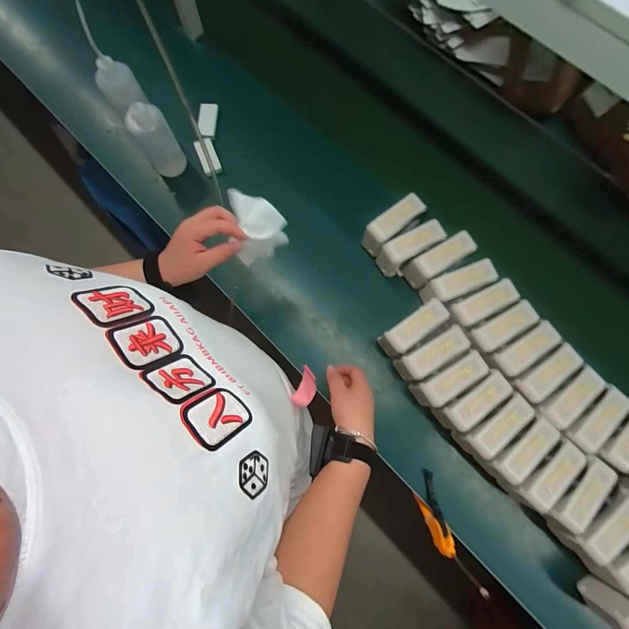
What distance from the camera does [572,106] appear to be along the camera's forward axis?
30.10 inches

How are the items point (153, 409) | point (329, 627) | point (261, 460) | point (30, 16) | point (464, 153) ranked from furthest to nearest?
point (30, 16)
point (464, 153)
point (329, 627)
point (261, 460)
point (153, 409)

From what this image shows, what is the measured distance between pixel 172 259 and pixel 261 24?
0.863m

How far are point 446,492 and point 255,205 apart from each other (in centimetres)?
61.5

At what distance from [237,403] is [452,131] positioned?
3.211ft

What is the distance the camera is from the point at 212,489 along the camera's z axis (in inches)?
8.92

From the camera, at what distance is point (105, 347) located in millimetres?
244

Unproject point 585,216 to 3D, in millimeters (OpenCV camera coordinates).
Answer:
(667, -242, 830)

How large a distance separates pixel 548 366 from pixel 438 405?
0.203m

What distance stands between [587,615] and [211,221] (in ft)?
2.881

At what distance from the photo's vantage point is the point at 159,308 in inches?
11.90

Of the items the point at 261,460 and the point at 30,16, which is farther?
the point at 30,16

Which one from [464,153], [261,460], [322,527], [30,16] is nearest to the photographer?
[261,460]

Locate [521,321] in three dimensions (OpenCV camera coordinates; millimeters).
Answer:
(374, 14, 611)

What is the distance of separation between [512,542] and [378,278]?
581 mm

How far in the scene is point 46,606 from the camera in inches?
5.81

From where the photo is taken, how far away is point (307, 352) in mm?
696

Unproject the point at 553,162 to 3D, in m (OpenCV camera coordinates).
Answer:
(0.584, -0.372, 0.827)

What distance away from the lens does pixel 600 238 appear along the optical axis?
2.717 feet

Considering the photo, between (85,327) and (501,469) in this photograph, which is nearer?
(85,327)

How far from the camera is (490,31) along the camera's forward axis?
0.788m

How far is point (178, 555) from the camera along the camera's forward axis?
7.61 inches
